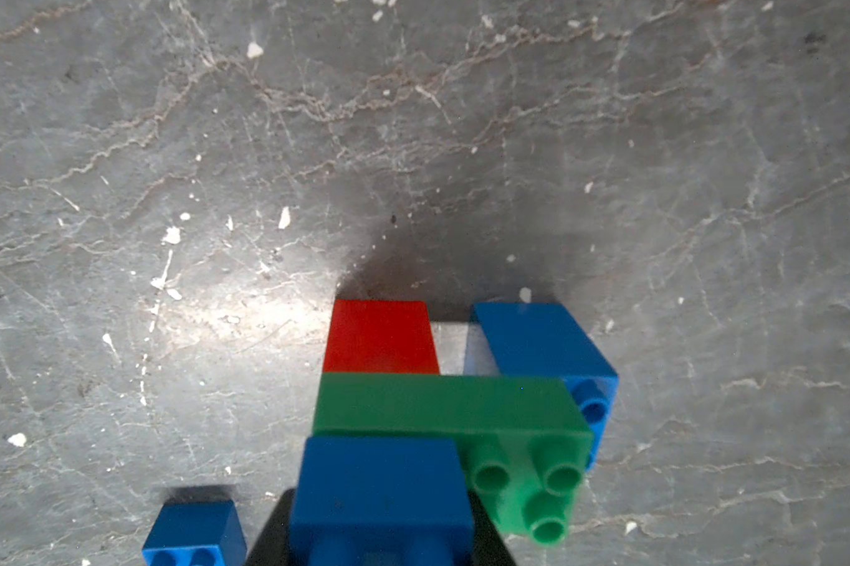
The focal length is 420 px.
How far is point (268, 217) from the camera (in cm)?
13.5
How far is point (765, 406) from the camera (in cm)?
16.5
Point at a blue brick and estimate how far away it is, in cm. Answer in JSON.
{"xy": [194, 548], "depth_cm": 16.7}
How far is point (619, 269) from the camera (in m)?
0.142
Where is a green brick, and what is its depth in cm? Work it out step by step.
Pixel: (514, 424)
Opposite edges: (319, 393), (582, 471)
Apparent size = sqrt((582 - 319)**2 + (471 - 393)**2) = 274 px
Real size ~ 6.1 cm
Depth = focal length * real size / apparent size = 420 * 6.1 / 274 = 9.4 cm
